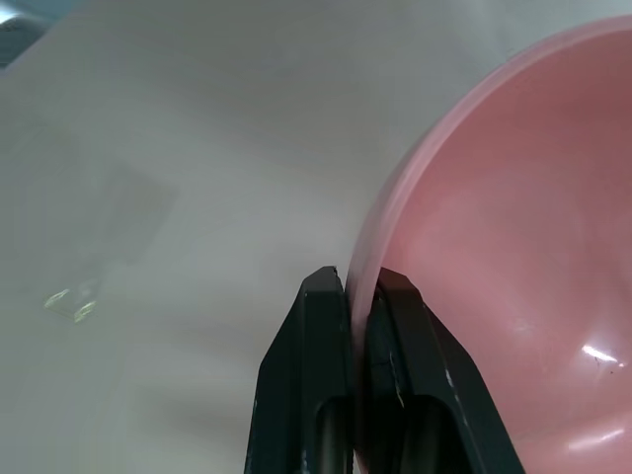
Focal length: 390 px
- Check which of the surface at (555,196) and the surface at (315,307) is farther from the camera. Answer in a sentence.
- Out of the surface at (555,196) and the surface at (315,307), the one further from the camera is the surface at (555,196).
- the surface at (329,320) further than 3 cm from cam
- Yes.
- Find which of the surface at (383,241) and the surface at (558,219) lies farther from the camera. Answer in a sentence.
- Of the surface at (383,241) and the surface at (558,219), the one farther from the camera is the surface at (558,219).
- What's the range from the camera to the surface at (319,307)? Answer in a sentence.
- From the lens, the surface at (319,307) is about 6.9 cm away.
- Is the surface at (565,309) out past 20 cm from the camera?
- No.
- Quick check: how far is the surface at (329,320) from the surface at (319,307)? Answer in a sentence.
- The estimated distance from the surface at (319,307) to the surface at (329,320) is 0.3 cm.
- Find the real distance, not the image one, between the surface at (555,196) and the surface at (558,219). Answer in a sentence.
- The surface at (558,219) lies at a distance from the surface at (555,196) of about 0.8 cm.
